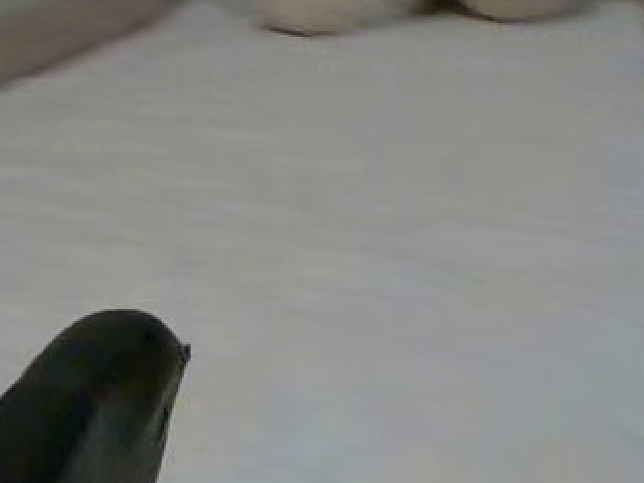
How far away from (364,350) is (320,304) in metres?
0.054

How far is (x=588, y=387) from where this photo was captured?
1.128ft

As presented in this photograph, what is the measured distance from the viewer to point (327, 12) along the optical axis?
1.009 meters

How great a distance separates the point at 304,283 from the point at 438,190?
148 millimetres

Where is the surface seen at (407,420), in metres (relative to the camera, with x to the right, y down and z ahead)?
(0.038, 0.079, 0.339)

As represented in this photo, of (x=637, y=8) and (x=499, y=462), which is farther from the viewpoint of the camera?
(x=637, y=8)

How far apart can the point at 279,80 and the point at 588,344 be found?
55.7 centimetres

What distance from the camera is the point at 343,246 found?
497 mm

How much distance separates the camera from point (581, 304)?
0.406 meters

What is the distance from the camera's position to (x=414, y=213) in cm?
52.8

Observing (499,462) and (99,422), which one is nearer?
(99,422)

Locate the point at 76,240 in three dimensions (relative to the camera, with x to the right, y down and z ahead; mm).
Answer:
(-170, 0, 549)

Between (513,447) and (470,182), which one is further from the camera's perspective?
(470,182)

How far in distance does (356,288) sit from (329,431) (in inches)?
4.86

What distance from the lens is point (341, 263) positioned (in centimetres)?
47.6

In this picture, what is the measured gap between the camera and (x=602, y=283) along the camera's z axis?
42.1 cm

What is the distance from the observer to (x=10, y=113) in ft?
2.843

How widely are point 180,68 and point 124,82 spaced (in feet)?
0.218

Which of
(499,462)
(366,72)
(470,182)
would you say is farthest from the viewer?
(366,72)

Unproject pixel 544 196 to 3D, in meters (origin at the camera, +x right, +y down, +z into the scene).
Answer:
(0.153, -0.031, 0.530)

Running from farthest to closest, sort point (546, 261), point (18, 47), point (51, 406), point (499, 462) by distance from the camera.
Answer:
point (18, 47) → point (546, 261) → point (499, 462) → point (51, 406)

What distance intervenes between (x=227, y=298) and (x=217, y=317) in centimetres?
1.9

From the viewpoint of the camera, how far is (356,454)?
12.73 inches
